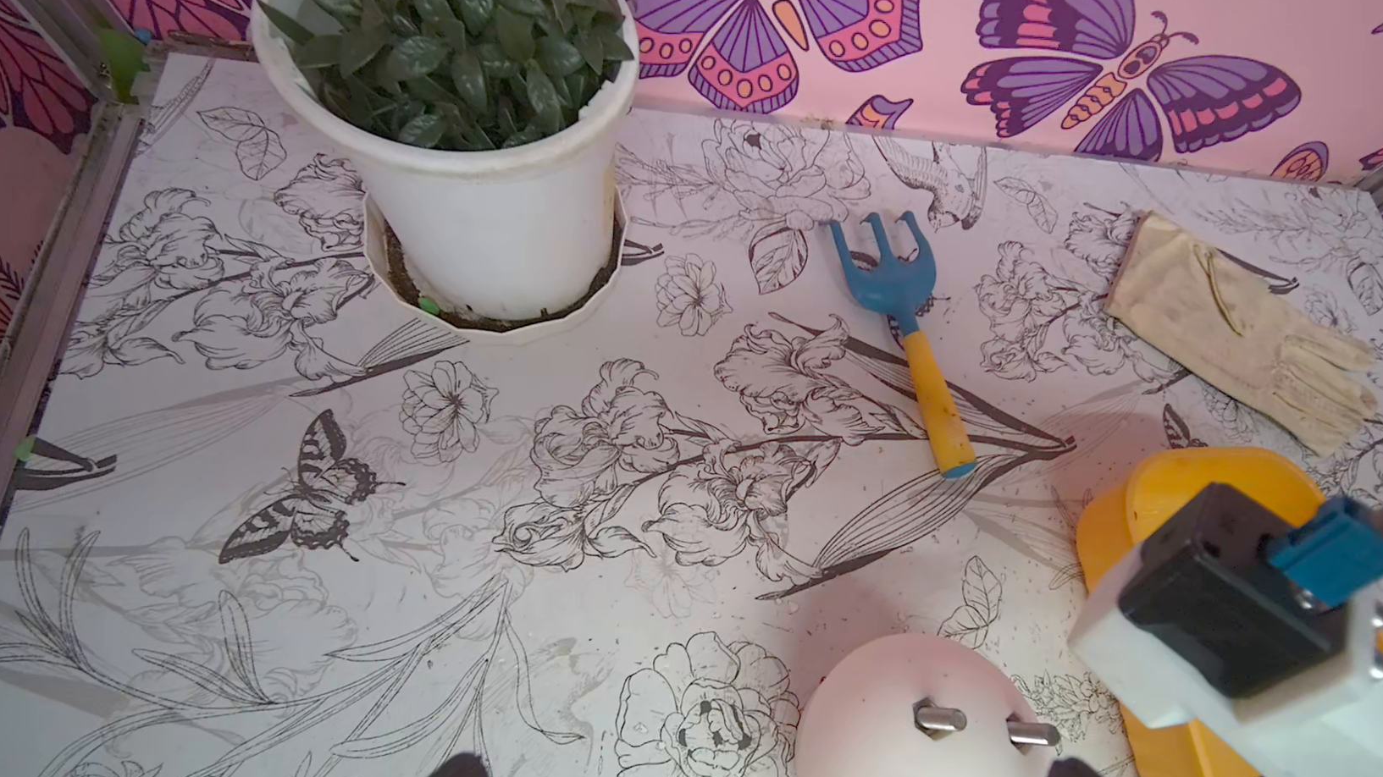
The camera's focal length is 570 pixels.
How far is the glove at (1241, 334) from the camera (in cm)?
48.8
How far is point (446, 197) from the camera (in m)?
0.269
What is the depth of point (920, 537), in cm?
38.7
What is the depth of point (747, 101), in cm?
50.1
